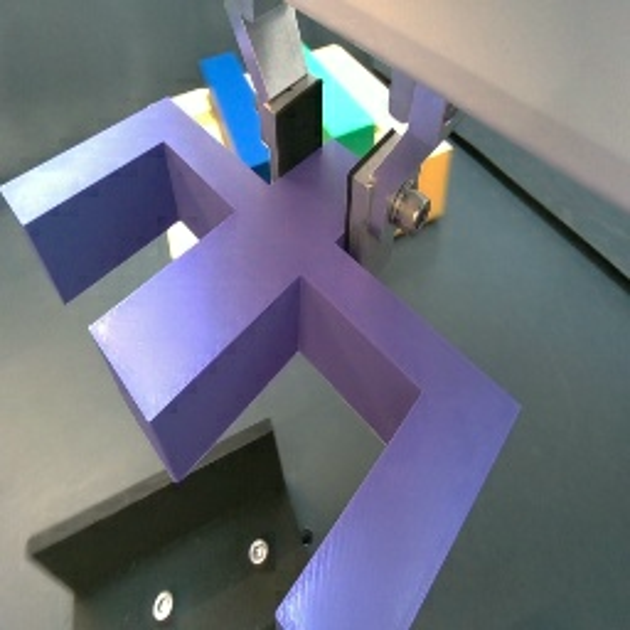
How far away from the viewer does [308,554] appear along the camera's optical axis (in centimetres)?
20.8

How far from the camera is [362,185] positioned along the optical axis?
0.384ft

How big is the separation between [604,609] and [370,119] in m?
0.264

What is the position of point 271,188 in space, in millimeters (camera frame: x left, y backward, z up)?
(13, -143, 35)

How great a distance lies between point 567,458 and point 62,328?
1.245 feet

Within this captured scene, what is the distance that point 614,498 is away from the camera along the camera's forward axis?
0.684 feet

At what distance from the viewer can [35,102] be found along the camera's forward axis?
0.453 m

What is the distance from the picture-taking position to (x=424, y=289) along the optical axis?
0.309 meters

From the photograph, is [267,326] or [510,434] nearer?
[267,326]

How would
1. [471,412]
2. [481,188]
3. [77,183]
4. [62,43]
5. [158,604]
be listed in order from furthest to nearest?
[62,43]
[481,188]
[158,604]
[77,183]
[471,412]

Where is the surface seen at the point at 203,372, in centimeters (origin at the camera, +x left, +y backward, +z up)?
(2.9, -10.5, -1.2)

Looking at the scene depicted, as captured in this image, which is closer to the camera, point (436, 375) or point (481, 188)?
point (436, 375)

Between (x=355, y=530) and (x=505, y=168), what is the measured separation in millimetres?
365

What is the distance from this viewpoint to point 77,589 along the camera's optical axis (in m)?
0.199

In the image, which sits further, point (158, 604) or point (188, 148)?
point (158, 604)

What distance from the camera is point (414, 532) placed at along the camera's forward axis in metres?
0.086

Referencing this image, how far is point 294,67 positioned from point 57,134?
46.6 cm

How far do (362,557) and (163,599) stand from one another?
0.153 m

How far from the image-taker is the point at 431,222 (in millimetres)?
353

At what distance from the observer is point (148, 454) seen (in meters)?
0.252

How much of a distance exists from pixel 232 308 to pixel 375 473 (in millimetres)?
54

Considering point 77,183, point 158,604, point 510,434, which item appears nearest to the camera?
point 77,183

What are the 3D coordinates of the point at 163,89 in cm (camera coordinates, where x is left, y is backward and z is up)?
(18.7, -49.4, 21.8)
